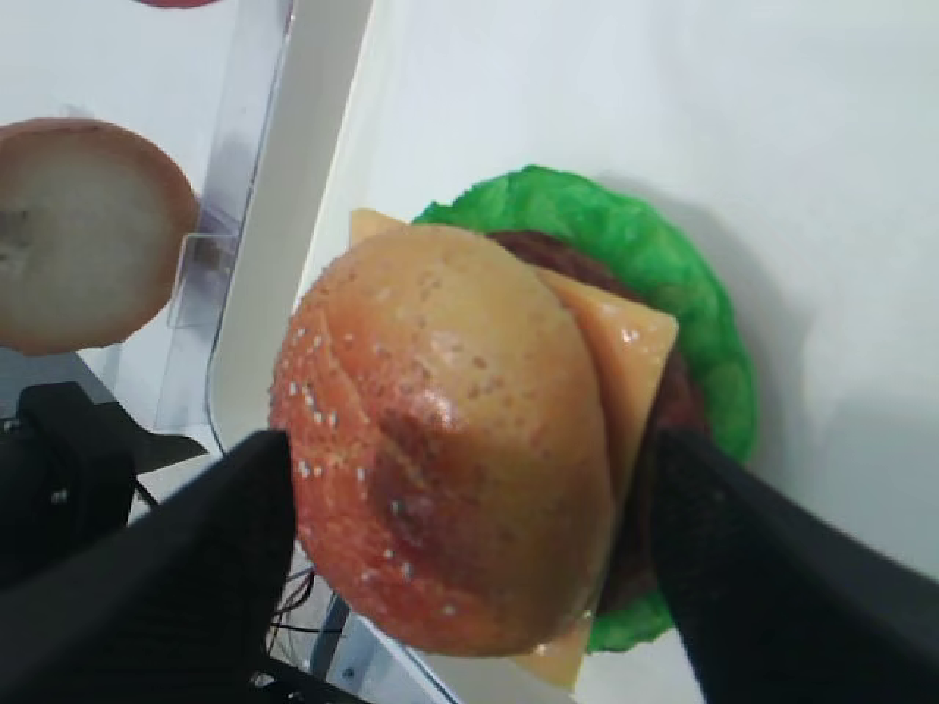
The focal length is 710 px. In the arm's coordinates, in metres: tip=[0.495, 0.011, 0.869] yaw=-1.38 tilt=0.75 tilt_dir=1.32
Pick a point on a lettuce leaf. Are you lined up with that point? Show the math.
Lettuce leaf: at (611, 226)
Spot straight below the gripper: (479, 473)
Offset right in the image ≈ -0.008 m, ignoring height (the point only appears right of the landing spot because of the viewpoint)
Offset up in the image ≈ 0.046 m
Image right, in the arm's axes = (cos(yaw), sin(yaw)) = (cos(-1.38), sin(-1.38)) = (0.190, -0.982)
Image up, in the arm's axes = (-sin(yaw), cos(yaw)) = (0.982, 0.190)
Move = offset right * image right + offset up * image up = -0.008 * (0.190, -0.982) + 0.046 * (0.982, 0.190) = (0.044, 0.017) m
Goal = tip + move = (0.495, 0.011) + (0.044, 0.017) = (0.539, 0.028) m
Length of the move = sqrt(0.044^2 + 0.017^2) = 0.047 m
Lined up (within 0.02 m)? 0.047 >= 0.02, so no
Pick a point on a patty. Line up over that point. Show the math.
Patty: at (680, 402)
Spot straight below the gripper: (479, 473)
Offset right in the image ≈ 0.015 m
Offset up in the image ≈ 0.007 m
Image right, in the arm's axes = (cos(yaw), sin(yaw)) = (cos(-1.38), sin(-1.38)) = (0.190, -0.982)
Image up, in the arm's axes = (-sin(yaw), cos(yaw)) = (0.982, 0.190)
Move = offset right * image right + offset up * image up = 0.015 * (0.190, -0.982) + 0.007 * (0.982, 0.190) = (0.010, -0.013) m
Goal = tip + move = (0.495, 0.011) + (0.010, -0.013) = (0.505, -0.002) m
Length of the move = sqrt(0.010^2 + (-0.013)^2) = 0.016 m
Already lined up (within 0.02 m)? 0.016 < 0.02, so yes
